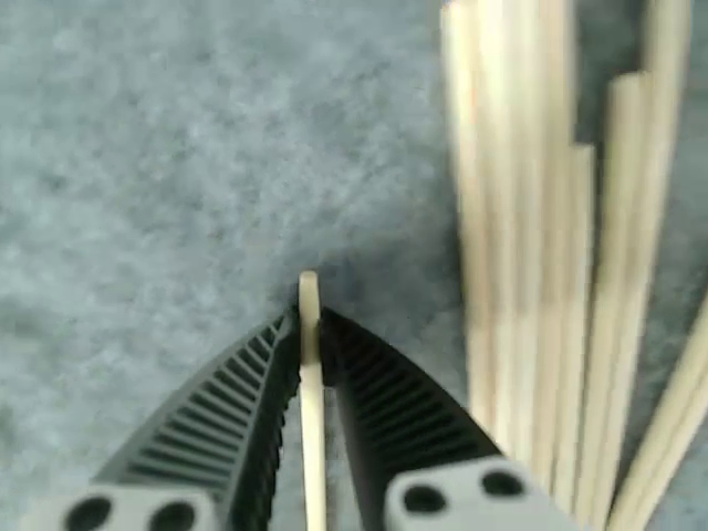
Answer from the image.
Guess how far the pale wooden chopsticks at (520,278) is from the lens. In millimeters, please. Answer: It's 116 millimeters away.
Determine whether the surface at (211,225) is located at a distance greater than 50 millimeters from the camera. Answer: Yes
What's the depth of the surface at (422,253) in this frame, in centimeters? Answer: I'd estimate 11.6 centimeters.
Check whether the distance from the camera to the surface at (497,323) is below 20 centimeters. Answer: Yes
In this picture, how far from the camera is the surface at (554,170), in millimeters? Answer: It's about 105 millimeters away.
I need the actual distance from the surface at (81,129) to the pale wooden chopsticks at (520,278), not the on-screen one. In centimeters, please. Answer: They're about 9.9 centimeters apart.
